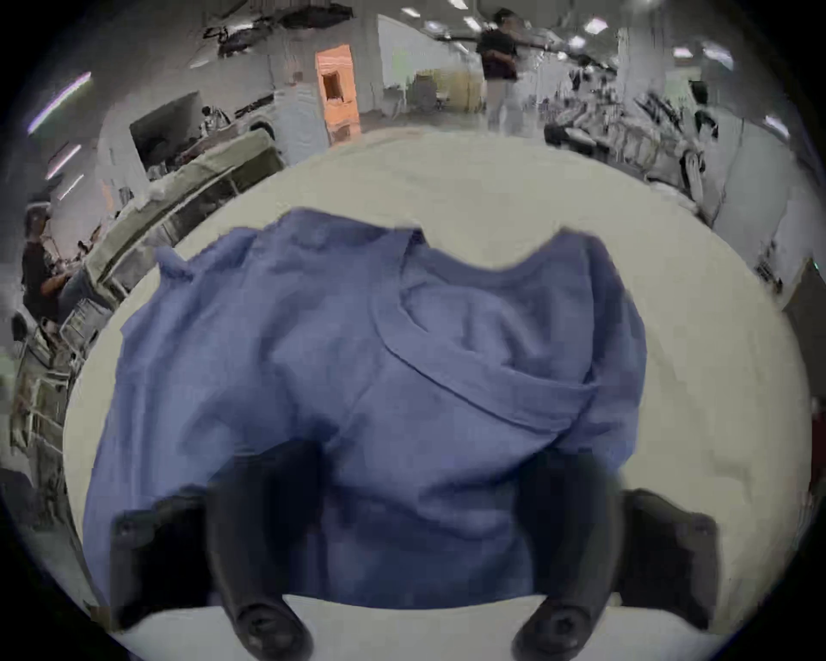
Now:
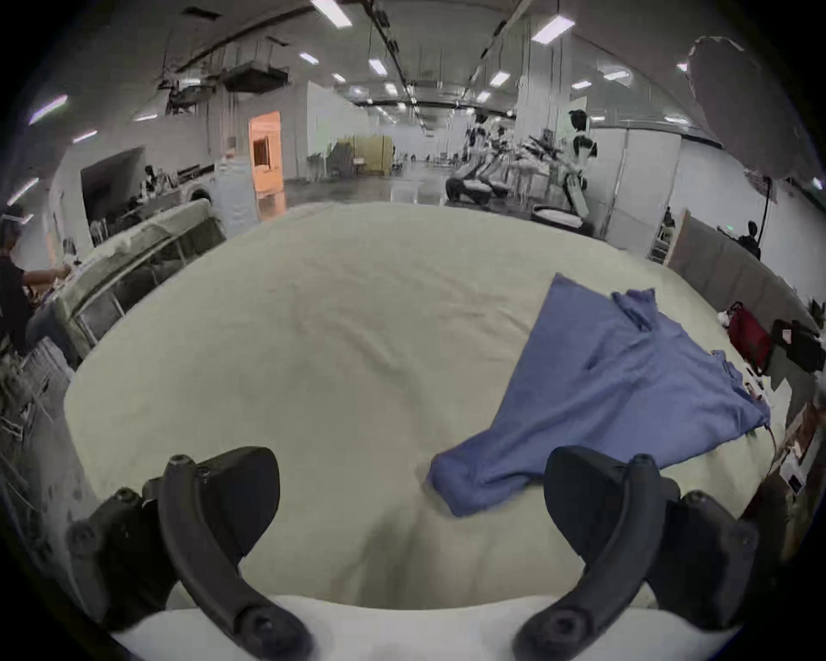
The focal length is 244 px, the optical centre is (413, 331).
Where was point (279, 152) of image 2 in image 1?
[352, 85]
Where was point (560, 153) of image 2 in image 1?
[682, 124]
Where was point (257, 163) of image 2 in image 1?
[329, 97]
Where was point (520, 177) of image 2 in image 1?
[627, 137]
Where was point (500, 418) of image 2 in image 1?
out of view
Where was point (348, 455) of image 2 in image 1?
out of view
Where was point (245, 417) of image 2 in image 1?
out of view
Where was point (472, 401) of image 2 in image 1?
out of view
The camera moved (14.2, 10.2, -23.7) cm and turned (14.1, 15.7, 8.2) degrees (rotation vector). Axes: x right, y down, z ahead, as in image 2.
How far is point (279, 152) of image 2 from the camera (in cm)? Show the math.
Match in image 1: (352, 85)
Lens distortion: too large to triangulate
Depth ≈ 484.3 cm
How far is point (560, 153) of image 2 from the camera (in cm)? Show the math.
Match in image 1: (682, 124)
Lens distortion: too large to triangulate
Depth ≈ 160.5 cm
